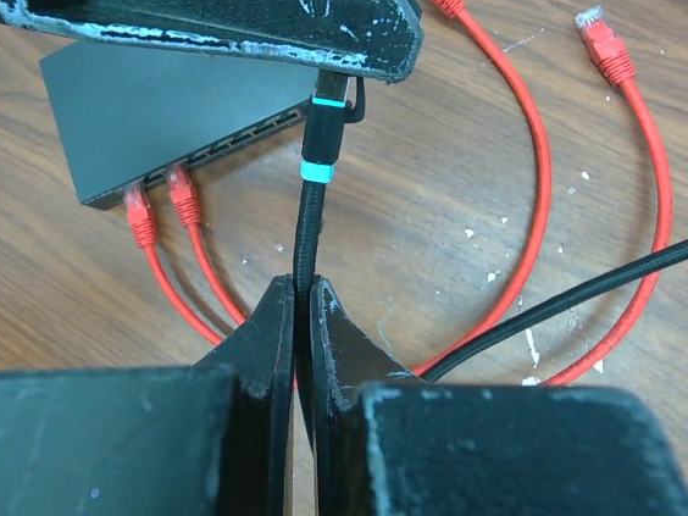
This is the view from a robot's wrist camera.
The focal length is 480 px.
Query: Actual length of the red plug at (608, 51), please. (Unit: centimeters) Digits only.
Result: 4.4
